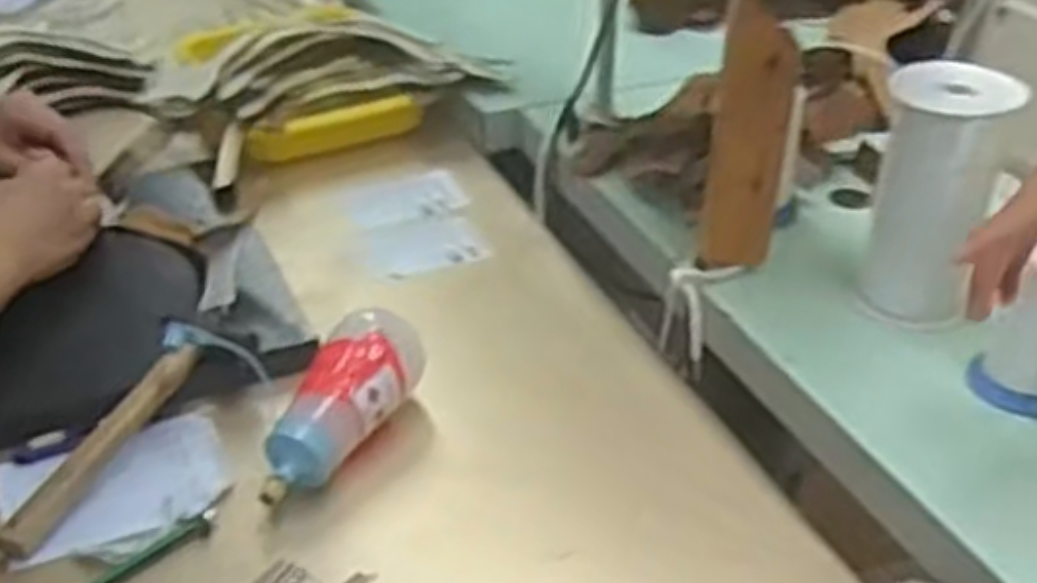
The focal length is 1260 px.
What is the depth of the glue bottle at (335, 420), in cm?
78.2
